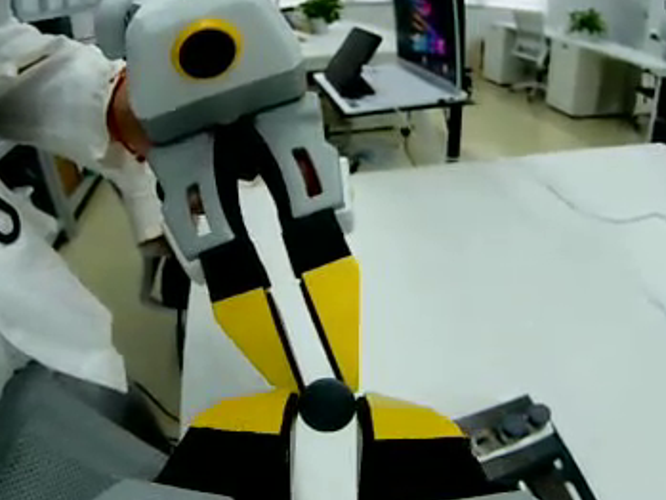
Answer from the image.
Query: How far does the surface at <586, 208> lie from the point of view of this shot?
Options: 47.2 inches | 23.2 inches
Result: 23.2 inches
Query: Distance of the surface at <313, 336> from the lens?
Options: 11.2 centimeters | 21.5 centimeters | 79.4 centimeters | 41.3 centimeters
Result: 41.3 centimeters
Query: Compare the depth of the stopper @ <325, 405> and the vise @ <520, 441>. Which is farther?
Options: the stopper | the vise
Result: the vise
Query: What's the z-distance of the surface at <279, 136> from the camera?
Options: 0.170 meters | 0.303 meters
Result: 0.170 meters
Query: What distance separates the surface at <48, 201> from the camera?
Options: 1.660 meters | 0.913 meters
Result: 1.660 meters
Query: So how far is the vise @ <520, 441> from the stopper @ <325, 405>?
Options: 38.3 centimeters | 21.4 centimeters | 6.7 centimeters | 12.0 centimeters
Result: 21.4 centimeters
